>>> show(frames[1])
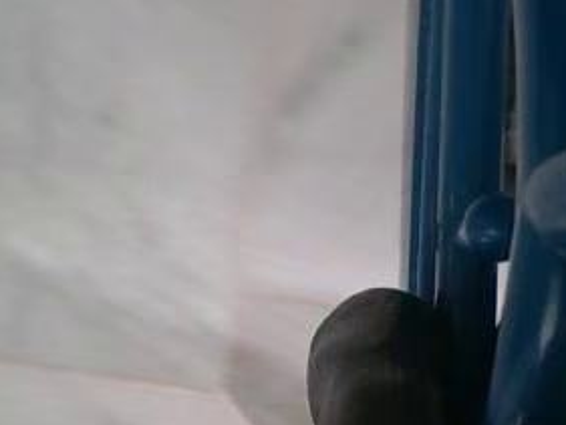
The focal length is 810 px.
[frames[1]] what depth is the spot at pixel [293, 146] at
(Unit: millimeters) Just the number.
617
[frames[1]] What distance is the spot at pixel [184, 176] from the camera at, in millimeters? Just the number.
635
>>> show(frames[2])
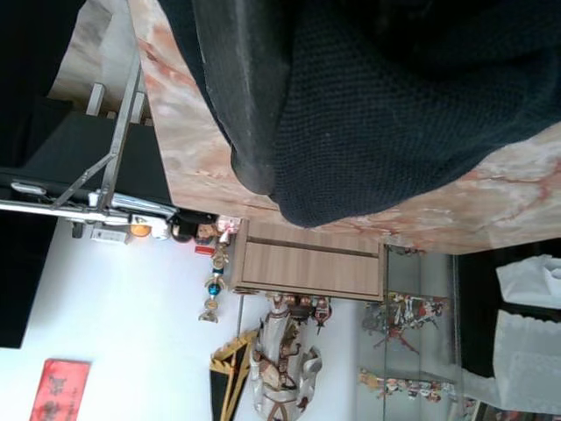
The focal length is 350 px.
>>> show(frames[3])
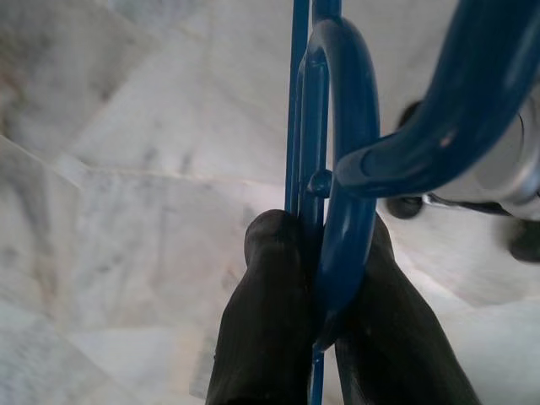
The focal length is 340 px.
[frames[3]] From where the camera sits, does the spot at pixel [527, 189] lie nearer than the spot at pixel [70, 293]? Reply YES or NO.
YES
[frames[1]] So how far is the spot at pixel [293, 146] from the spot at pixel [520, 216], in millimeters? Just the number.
556
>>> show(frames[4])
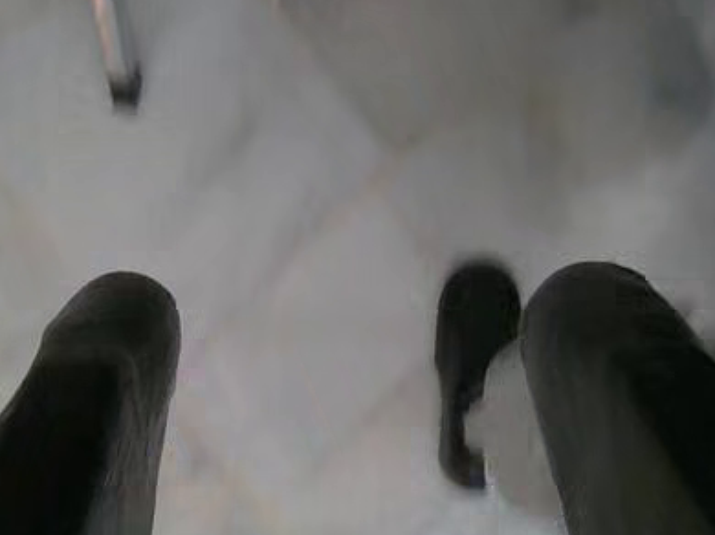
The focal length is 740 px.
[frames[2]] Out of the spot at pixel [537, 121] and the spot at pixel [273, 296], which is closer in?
spot at pixel [537, 121]
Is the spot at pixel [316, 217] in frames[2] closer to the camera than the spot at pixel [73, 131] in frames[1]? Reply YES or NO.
YES
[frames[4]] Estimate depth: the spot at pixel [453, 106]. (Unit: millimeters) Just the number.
626
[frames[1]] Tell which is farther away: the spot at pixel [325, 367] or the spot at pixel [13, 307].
spot at pixel [13, 307]
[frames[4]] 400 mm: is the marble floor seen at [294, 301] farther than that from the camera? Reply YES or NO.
YES
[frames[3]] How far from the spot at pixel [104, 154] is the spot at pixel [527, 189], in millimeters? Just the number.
643
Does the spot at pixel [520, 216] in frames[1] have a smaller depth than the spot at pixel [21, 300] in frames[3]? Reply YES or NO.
YES
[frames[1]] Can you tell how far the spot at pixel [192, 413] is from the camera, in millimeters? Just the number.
655
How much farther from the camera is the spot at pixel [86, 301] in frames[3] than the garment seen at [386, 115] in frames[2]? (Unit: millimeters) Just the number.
644
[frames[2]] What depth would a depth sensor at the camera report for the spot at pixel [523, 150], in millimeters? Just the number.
398
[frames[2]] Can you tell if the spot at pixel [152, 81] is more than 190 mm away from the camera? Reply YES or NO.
YES
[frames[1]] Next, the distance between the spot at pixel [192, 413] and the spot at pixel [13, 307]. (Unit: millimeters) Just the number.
168
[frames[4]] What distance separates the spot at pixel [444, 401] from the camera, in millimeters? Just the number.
615
